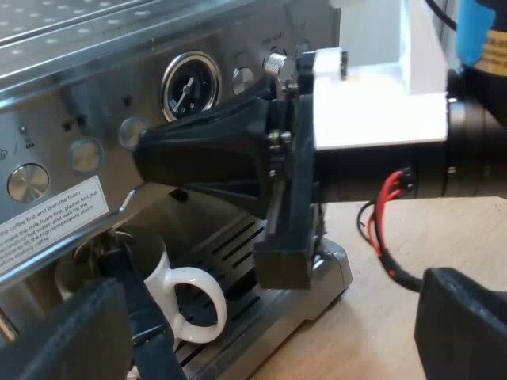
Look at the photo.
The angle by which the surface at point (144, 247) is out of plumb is 79 degrees.
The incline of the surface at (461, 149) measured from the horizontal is 75 degrees.
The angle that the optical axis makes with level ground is 35 degrees.
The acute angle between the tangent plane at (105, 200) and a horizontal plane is 88 degrees.
